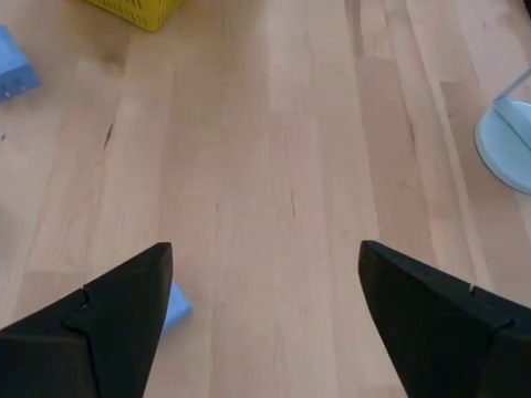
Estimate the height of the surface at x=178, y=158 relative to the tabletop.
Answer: 0.000 m
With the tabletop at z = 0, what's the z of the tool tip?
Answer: 0.173 m
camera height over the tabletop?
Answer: 0.279 m
